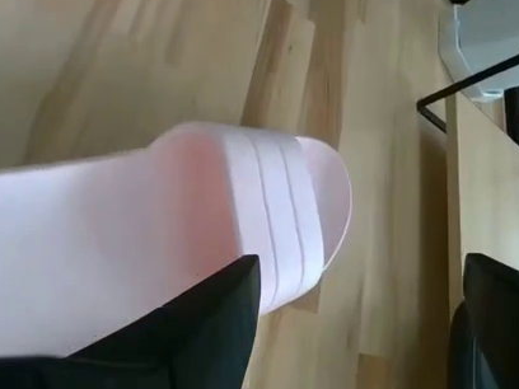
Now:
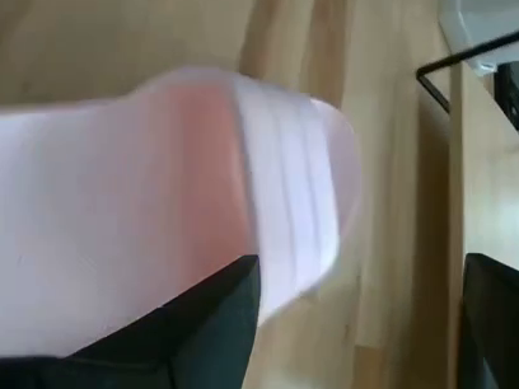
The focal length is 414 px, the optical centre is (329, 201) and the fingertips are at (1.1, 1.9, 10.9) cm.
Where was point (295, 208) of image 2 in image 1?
[277, 228]
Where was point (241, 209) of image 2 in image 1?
[232, 232]
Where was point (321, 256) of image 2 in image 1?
[305, 265]
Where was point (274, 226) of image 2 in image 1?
[257, 242]
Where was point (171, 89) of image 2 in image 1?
[174, 141]
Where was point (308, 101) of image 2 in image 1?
[292, 141]
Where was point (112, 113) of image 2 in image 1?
[133, 162]
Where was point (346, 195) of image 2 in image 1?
[334, 217]
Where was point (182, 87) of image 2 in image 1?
[182, 138]
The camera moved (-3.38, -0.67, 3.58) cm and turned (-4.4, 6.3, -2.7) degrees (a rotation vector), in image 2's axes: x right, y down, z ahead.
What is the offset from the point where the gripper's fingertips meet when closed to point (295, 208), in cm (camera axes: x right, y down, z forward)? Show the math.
Same point in image 1: (277, 228)
Lens distortion: small
Without the rotation = (277, 228) rotated by (4.4, -6.3, 2.7) degrees = (230, 193)
Parallax in x = 230 − 295 = -65 px
Pixels from centre = 230 − 329 = -99 px
Depth = (focal length × move right − pixels from centre × move ahead) ÷ parallax = (414 × (-3.38) − (-99) × 3.58) ÷ (-65) = (-1399.32 − (-354.42)) ÷ (-65) = -1044.9 ÷ (-65) = 16.1 cm
Right of the camera = (x − centre x) × depth ÷ focal length = (295 − 329) × 16.1 ÷ 414 = -1.3 cm
Down from the camera = (y − centre y) × depth ÷ focal length = (208 − 201) × 16.1 ÷ 414 = 0.3 cm
Offset = (right, down, depth) − fingertips = (-1.3, 0.3, 16.1) − (1.1, 1.9, 10.9) = (-2.4, -1.6, 5.2) cm
Between the fingers? no
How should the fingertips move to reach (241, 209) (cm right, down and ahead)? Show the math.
Same point in image 1: (232, 232)
Lens distortion: small
Without the rotation = (232, 232) rotated by (4.4, -6.3, 2.7) degrees = (182, 195)
Parallax in x = 182 − 241 = -59 px
Pixels from centre = 182 − 329 = -147 px
Depth = (focal length × move right − pixels from centre × move ahead) ÷ parallax = (414 × (-3.38) − (-147) × 3.58) ÷ (-59) = (-1399.32 − (-526.26)) ÷ (-59) = -873.06 ÷ (-59) = 14.8 cm
Right of the camera = (x − centre x) × depth ÷ focal length = (241 − 329) × 14.8 ÷ 414 = -3.1 cm
Down from the camera = (y − centre y) × depth ÷ focal length = (209 − 201) × 14.8 ÷ 414 = 0.3 cm
Offset = (right, down, depth) − fingertips = (-3.1, 0.3, 14.8) − (1.1, 1.9, 10.9) = (-4.2, -1.6, 3.9) cm
Between the fingers? no
